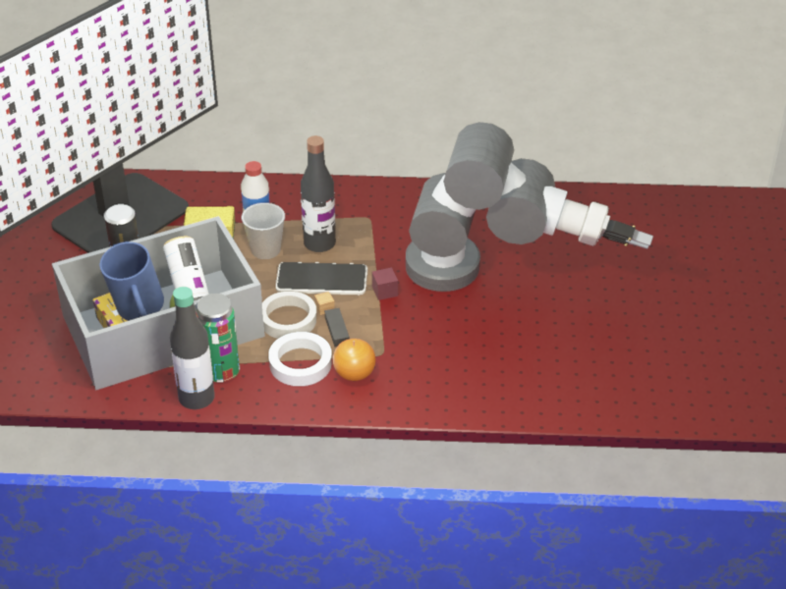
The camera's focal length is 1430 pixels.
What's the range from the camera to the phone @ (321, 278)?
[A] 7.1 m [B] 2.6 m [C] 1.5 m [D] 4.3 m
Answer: [B] 2.6 m
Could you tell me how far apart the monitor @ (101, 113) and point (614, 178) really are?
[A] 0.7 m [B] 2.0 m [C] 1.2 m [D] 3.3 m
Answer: [B] 2.0 m
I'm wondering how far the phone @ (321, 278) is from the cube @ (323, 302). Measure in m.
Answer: 0.1 m
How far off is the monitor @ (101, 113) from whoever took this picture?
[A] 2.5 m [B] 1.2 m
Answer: [A] 2.5 m
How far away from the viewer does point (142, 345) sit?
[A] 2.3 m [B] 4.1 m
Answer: [A] 2.3 m
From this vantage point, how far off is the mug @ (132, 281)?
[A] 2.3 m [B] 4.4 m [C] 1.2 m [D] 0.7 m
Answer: [A] 2.3 m
